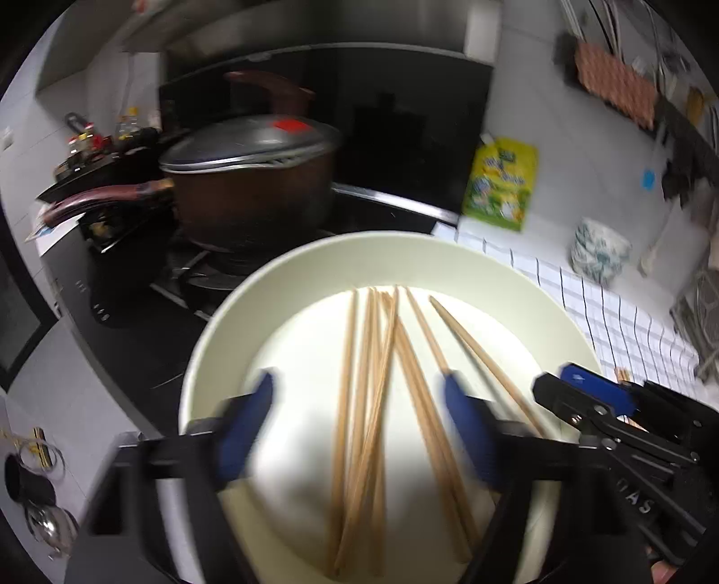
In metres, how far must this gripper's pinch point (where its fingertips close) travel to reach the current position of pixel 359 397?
0.064

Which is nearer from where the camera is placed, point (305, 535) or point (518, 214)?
point (305, 535)

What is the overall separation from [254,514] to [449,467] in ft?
0.413

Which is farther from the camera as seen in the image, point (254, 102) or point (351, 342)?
point (254, 102)

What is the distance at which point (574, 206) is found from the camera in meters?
0.403

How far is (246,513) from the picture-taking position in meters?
0.109

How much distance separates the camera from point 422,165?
428 millimetres

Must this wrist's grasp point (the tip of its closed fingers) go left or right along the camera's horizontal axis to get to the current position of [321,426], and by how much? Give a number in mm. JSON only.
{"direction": "left", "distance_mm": 25}

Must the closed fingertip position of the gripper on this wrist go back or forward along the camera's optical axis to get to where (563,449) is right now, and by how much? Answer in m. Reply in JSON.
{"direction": "back", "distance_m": 0.071}

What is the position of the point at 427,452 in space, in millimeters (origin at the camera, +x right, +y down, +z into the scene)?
(46, 102, 162)

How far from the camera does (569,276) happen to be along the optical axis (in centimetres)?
35.0

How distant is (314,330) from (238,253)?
105 mm

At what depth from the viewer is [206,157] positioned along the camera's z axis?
0.175 meters

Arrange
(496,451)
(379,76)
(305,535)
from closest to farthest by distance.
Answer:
(496,451)
(305,535)
(379,76)

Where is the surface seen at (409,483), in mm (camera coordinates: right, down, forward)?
(32, 117, 147)

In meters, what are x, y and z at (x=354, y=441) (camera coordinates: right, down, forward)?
(-0.003, 0.091, 0.162)

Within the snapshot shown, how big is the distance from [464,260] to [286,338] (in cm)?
17.7

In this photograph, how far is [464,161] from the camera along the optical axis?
1.287 feet

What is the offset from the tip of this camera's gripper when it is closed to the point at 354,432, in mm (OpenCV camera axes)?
(-3, 52, 36)

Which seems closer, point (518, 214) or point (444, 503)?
point (444, 503)

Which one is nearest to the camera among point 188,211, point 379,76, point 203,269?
point 188,211

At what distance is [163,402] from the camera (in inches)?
7.38

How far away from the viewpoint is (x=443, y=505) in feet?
0.437

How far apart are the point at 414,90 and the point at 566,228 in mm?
398

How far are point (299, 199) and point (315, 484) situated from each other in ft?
0.746

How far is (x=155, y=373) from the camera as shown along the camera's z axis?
206 millimetres

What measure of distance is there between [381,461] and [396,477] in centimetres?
1.5
